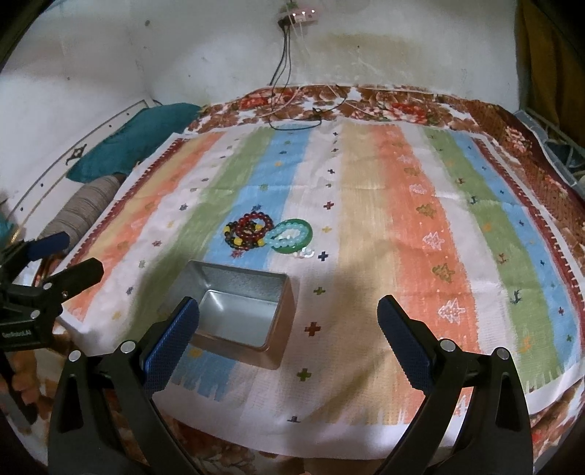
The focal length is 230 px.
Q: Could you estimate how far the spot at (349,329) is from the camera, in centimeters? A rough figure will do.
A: 25 centimeters.
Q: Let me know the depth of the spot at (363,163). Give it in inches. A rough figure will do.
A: 19 inches.
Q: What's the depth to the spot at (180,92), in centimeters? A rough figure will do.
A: 96 centimeters.
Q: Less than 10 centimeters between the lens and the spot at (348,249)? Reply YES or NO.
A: NO.
